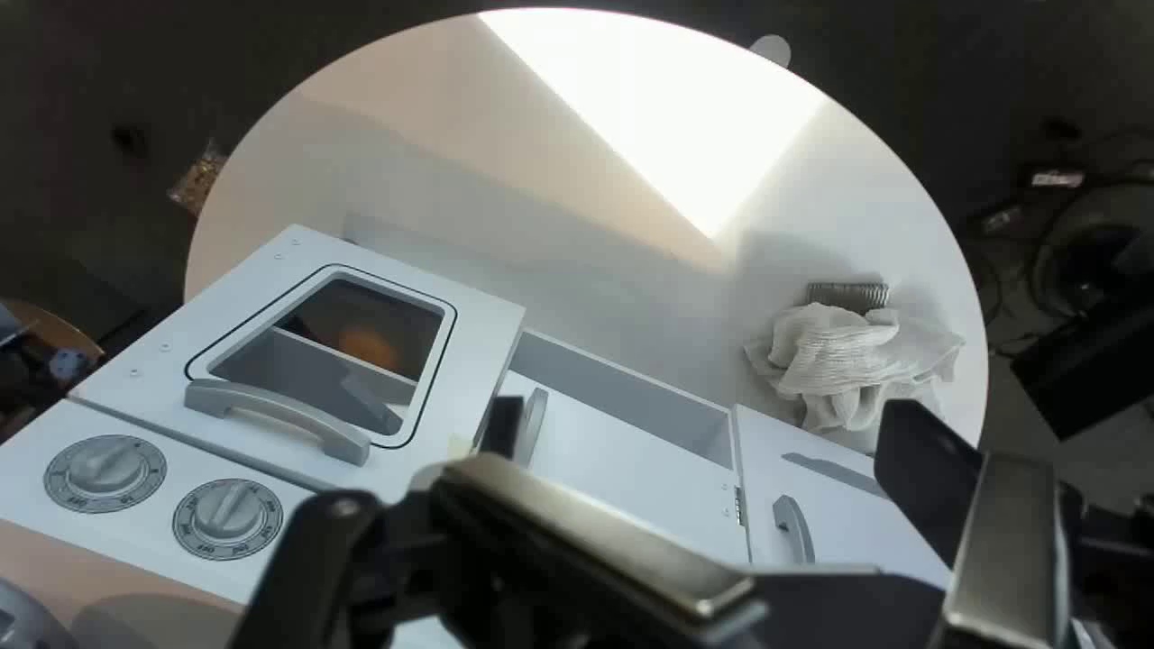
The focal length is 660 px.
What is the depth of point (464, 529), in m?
0.10
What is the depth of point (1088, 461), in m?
1.60
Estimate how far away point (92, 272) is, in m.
1.71
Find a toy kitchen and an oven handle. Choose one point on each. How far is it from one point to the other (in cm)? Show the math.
Toy kitchen: pixel (314, 381), depth ≈ 51.3 cm
Oven handle: pixel (214, 395), depth ≈ 43.4 cm
Offset in the image plane ≈ 3.4 cm
Depth offset = 51.3 − 43.4 = 7.9 cm
Distance = √(offset in the image plane² + depth offset²) = √(3.4² + 7.9²) = 8.6 cm
